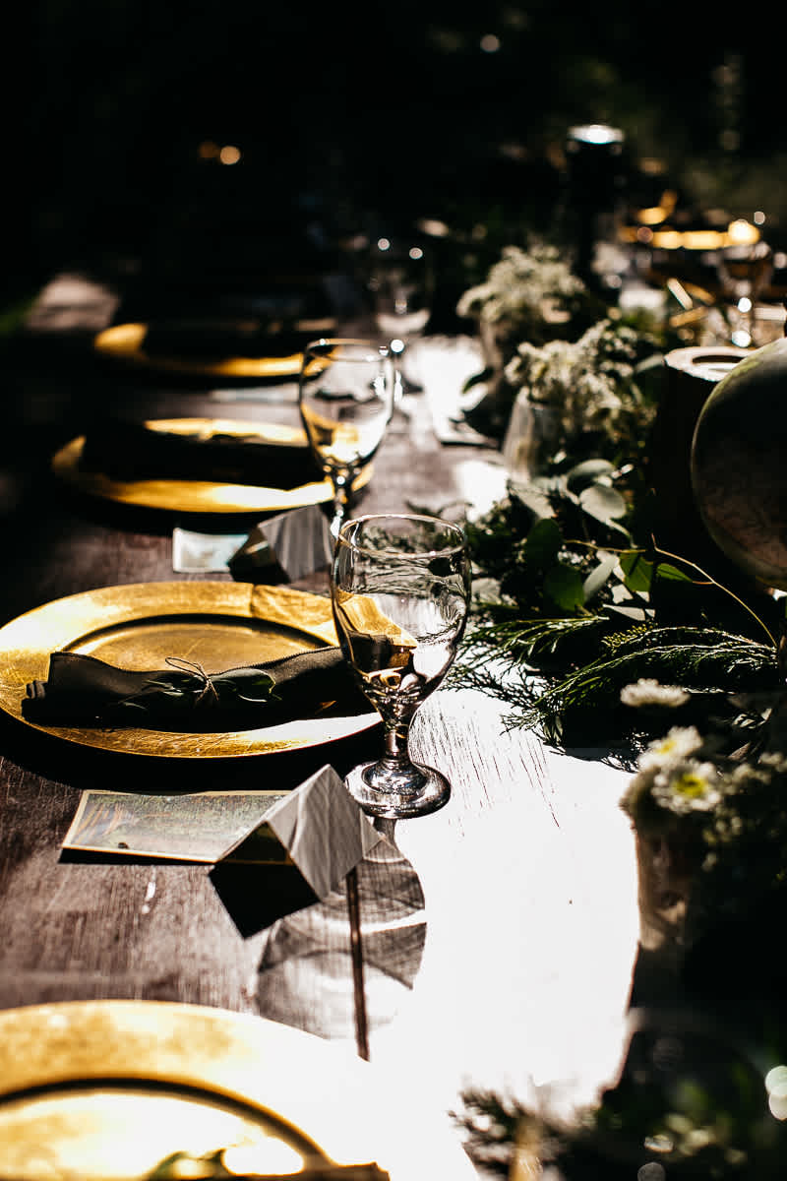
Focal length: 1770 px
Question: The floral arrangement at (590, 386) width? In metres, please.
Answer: 0.15m

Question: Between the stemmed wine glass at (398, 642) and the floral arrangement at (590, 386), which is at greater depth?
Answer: the floral arrangement

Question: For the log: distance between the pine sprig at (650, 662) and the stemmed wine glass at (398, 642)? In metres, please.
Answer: 0.24m

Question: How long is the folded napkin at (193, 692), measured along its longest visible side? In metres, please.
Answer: 0.24m

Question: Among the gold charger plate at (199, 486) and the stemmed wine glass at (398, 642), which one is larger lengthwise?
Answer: the gold charger plate

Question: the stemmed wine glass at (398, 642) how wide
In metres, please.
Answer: 0.08m

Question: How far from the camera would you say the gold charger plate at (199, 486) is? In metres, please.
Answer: 1.74m

